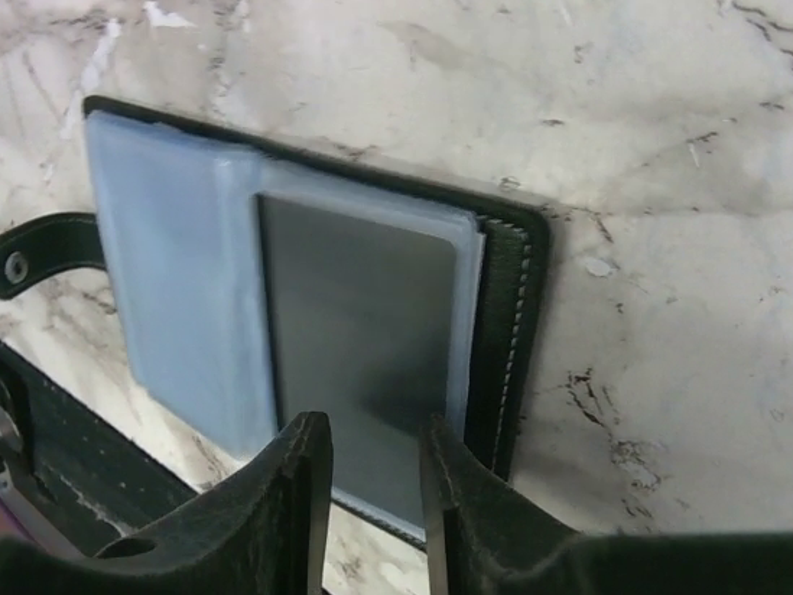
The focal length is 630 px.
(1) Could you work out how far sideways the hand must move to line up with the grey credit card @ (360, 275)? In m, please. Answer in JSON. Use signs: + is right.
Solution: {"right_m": -0.003}
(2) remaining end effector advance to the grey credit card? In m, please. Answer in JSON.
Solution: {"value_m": 0.026}
